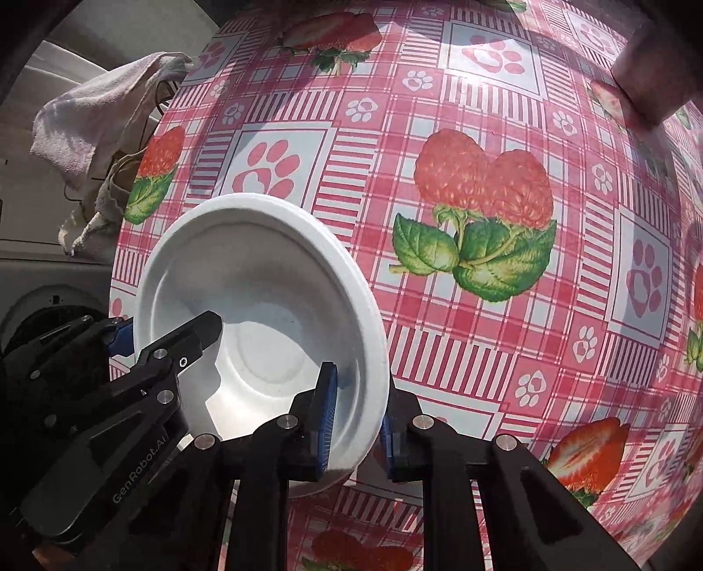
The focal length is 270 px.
Prompt: Tell me the distance from the viewpoint to the bowl seen at [259, 307]. Measure in centimeters. Roughly is fine.
Response: 13

Prompt: Give me the depth of pixel [548, 366]. Measure in centimeters. Roughly is fine.
Response: 10

Prompt: From the camera's viewpoint, is pixel [219, 470] closer in than pixel [208, 128]? Return a boolean.
Response: true

Prompt: what depth is pixel [216, 259] at
Measure in centimeters. Roughly is fine.
Response: 13

